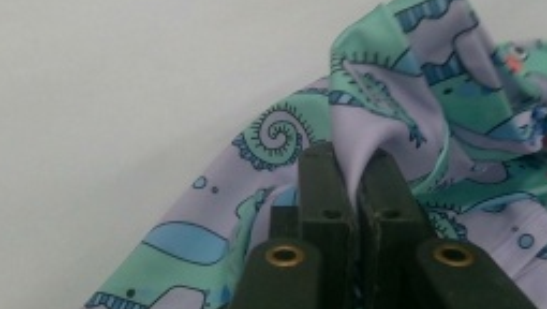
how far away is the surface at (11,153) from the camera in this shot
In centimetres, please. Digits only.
22.0
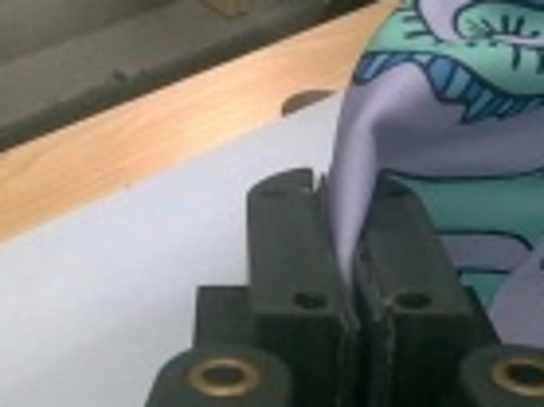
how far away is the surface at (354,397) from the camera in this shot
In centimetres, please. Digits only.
8.6
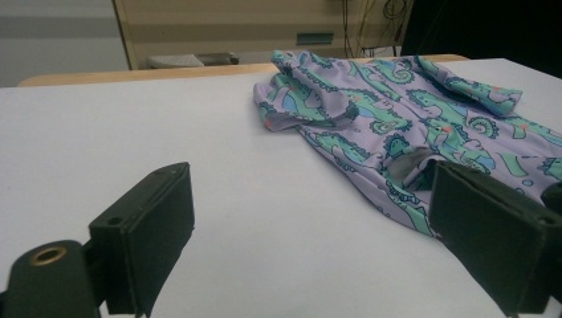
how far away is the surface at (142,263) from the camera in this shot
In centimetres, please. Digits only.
6.5
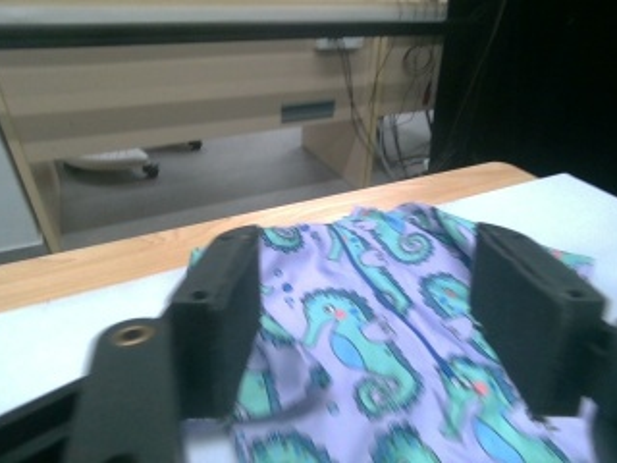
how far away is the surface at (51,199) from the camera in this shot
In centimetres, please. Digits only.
144.0
